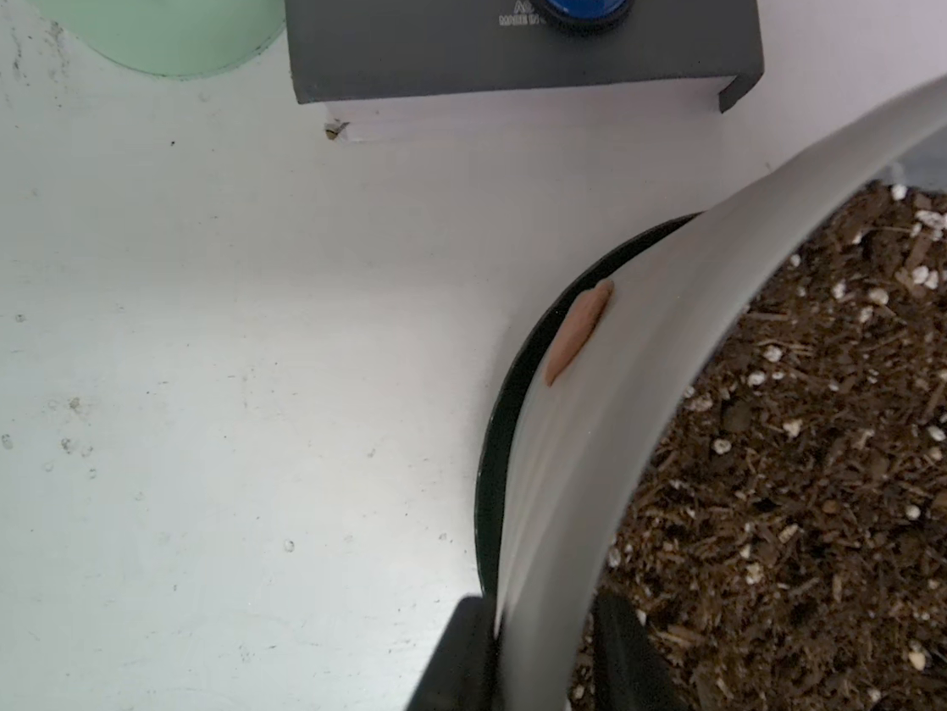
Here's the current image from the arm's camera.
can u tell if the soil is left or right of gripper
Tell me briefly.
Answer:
Going by the photo, right.
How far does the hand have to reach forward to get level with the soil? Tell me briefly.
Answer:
Still 1.7 inches.
